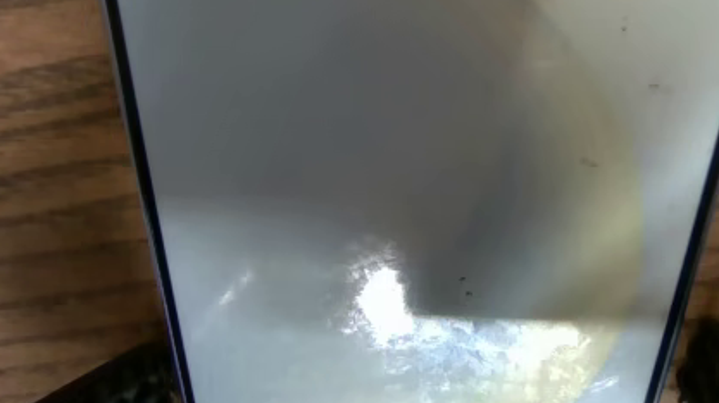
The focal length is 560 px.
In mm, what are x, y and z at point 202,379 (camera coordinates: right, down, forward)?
(-24, 28, 92)

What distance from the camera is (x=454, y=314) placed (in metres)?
0.08

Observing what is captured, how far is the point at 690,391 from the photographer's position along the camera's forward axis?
0.09 metres

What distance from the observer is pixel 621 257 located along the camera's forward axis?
0.242ft

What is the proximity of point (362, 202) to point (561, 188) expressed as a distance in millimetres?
26

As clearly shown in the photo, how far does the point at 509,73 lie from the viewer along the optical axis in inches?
2.53

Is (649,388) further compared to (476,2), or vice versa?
(649,388)

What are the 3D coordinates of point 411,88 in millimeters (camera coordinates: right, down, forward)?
(6, -14, 67)

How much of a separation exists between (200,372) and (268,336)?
1.4 centimetres

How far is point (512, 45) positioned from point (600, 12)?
0.01 metres

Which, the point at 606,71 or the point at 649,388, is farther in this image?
the point at 649,388

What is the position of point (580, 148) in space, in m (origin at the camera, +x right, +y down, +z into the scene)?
(0.028, -0.007, 0.068)

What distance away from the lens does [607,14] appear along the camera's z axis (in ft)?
0.20

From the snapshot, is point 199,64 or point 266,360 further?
point 266,360

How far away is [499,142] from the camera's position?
0.225 ft

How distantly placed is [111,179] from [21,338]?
0.04 meters

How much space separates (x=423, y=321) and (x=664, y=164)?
0.04 metres

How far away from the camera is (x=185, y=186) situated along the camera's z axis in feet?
0.25

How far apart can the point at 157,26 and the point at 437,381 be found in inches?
2.51

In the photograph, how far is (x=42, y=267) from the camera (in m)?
0.09

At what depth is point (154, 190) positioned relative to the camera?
0.08 metres
